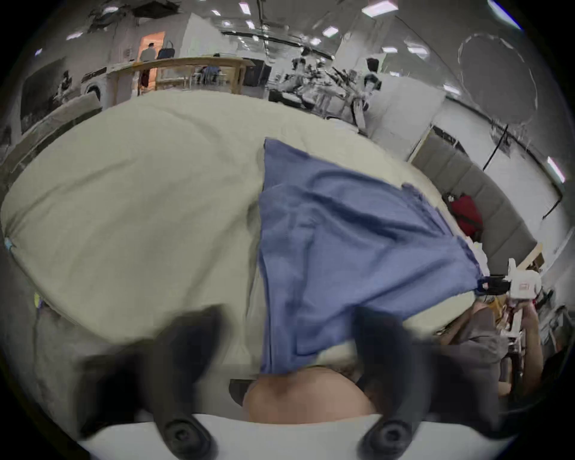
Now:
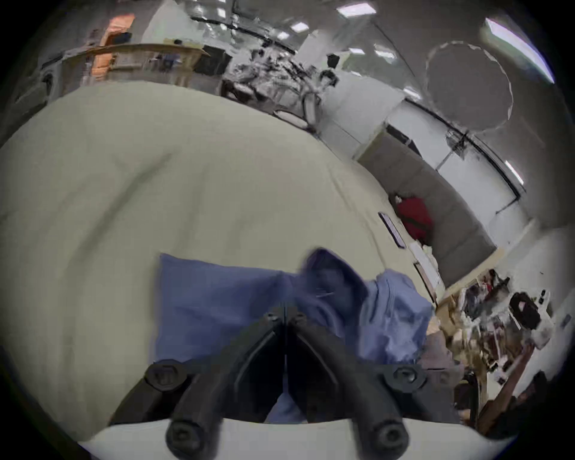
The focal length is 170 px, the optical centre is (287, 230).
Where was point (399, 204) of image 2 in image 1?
[451, 203]
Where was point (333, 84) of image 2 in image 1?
[378, 88]
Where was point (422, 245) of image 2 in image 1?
[474, 242]
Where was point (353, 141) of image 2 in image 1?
[404, 144]
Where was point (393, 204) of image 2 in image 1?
[447, 202]
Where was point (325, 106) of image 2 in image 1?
[371, 110]
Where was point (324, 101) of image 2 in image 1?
[371, 105]
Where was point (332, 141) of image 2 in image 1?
[385, 144]
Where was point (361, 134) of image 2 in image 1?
[411, 137]
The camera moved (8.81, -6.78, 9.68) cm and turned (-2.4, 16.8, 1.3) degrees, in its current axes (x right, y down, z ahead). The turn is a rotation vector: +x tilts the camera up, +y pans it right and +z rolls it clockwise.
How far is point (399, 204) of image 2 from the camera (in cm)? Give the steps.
Match in image 1: (451, 203)
Lens distortion: too large to triangulate
Depth by eye ≈ 80.3 cm
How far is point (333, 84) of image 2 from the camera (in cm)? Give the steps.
Match in image 1: (378, 88)
Lens distortion: too large to triangulate
Depth by eye ≈ 178.4 cm
